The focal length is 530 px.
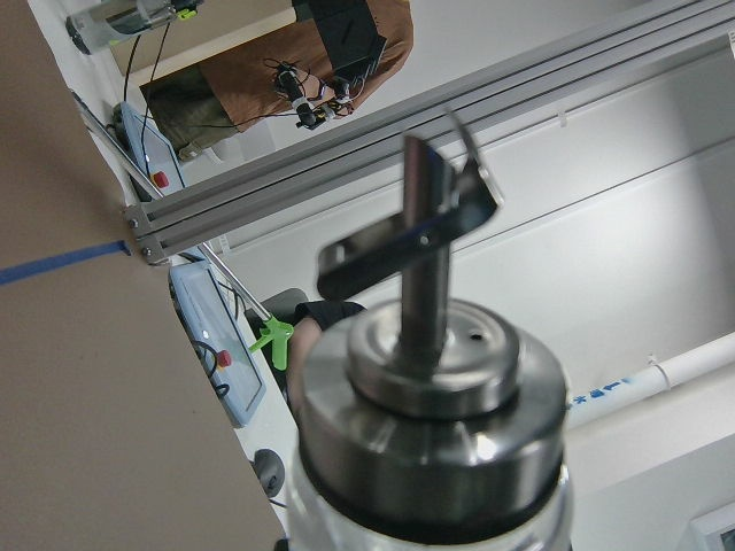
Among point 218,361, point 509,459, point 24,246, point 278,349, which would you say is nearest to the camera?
point 509,459

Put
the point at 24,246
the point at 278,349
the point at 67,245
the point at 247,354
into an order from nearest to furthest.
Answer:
the point at 24,246
the point at 67,245
the point at 247,354
the point at 278,349

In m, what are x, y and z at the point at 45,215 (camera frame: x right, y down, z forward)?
(-0.261, -0.047, 0.427)

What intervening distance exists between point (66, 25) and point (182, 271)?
0.47 meters

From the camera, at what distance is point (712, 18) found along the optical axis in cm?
57.9

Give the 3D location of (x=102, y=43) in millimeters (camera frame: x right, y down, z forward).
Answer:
(-477, -414, 949)

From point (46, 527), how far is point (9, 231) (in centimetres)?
20.3

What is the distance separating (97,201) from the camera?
0.52 m

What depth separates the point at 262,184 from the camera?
22.34 inches

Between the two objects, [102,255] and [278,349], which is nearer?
[102,255]

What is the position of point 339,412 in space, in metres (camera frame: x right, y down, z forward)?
(-0.010, 0.047, 0.179)

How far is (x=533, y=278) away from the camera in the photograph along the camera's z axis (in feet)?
8.64

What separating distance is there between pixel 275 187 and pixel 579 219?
7.708 ft

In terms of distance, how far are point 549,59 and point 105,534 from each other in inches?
23.38

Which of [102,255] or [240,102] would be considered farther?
[240,102]

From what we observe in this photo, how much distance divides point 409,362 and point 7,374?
0.27m

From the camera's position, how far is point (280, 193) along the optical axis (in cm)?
57.1

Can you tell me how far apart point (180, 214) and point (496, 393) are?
472 mm

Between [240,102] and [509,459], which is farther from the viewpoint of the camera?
[240,102]

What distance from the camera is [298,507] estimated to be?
0.20 m

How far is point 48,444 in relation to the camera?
328 millimetres

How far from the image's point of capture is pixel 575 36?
22.54 inches

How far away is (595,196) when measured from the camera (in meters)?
2.61
